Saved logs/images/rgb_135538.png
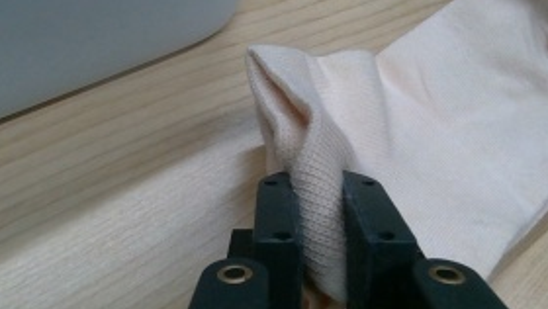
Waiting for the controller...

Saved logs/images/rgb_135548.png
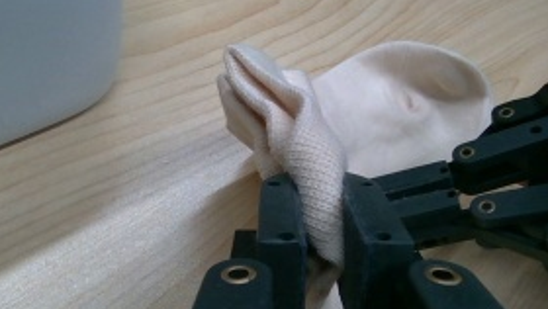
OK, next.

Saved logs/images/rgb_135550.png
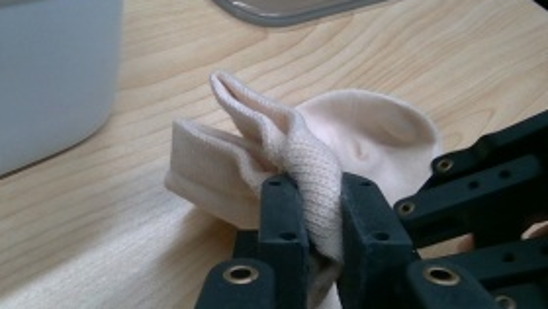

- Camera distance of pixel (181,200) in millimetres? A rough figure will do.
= 175
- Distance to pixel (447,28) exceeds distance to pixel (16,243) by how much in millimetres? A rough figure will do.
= 206
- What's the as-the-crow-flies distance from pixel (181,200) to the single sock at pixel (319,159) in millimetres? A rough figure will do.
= 90
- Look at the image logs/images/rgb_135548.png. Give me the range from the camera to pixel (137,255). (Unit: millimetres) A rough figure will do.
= 144
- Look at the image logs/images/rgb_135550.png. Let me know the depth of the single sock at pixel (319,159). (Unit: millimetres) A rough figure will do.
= 102
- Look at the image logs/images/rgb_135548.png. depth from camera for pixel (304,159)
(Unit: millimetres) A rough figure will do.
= 100
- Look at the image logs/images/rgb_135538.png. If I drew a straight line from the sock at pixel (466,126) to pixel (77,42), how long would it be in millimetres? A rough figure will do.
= 128
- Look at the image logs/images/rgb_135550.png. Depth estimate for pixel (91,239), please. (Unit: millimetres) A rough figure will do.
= 153
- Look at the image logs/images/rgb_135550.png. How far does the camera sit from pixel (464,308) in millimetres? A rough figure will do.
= 61
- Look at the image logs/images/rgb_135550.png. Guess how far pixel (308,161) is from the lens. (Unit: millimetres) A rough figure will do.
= 102
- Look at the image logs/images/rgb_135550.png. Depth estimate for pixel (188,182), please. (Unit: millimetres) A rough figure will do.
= 150
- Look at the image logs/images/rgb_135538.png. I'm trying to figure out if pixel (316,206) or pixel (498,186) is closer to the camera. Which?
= pixel (316,206)
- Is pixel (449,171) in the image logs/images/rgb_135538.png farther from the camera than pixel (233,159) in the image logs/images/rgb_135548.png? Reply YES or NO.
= NO
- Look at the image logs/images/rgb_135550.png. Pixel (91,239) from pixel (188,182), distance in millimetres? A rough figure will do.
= 42
